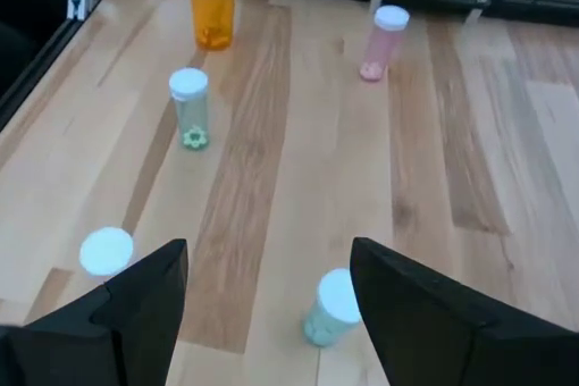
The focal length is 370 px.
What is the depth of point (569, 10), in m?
0.40
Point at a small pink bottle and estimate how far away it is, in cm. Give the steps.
Location: (392, 15)
Edges: (369, 38), (394, 48)
Size in the image = sqrt((394 - 369)^2 + (48 - 38)^2) = 27 px
True size ≈ 2.4 cm
Depth = focal length * true size / size in the image = 370 * 2.4 / 27 = 32.9 cm
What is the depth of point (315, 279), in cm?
23.9
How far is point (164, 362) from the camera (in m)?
0.08
